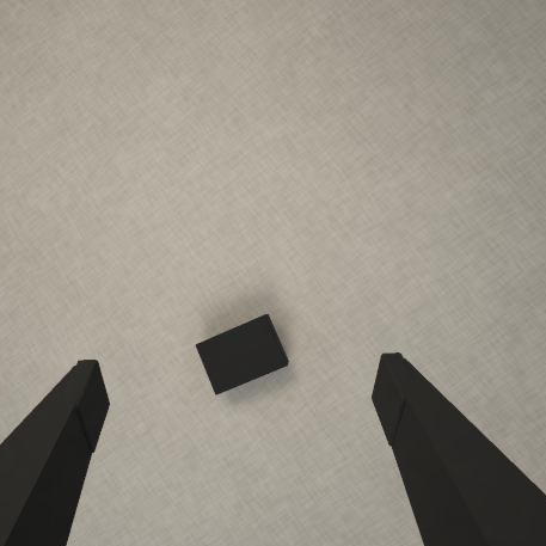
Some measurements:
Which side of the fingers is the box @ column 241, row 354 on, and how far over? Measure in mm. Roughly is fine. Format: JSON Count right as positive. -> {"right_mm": 4}
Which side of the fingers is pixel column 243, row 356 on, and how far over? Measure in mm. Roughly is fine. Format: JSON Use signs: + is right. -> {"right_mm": 5}
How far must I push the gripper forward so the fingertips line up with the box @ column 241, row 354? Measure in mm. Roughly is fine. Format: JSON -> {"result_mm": 163}
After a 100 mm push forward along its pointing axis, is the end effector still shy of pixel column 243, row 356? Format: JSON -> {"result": true}
